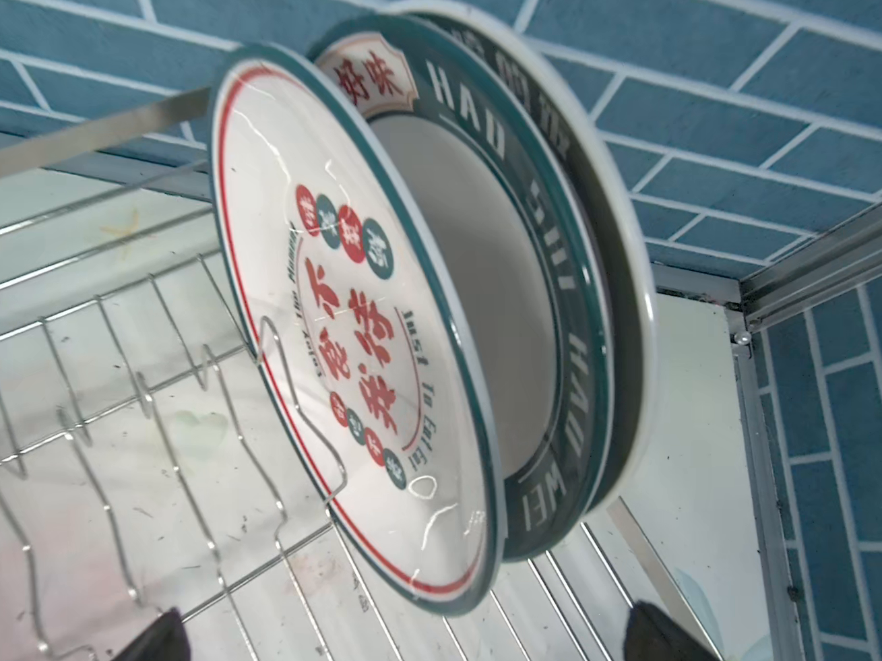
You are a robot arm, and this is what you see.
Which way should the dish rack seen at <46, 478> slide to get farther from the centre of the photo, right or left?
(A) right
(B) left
(B) left
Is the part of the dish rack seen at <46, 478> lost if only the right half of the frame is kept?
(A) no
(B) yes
(B) yes
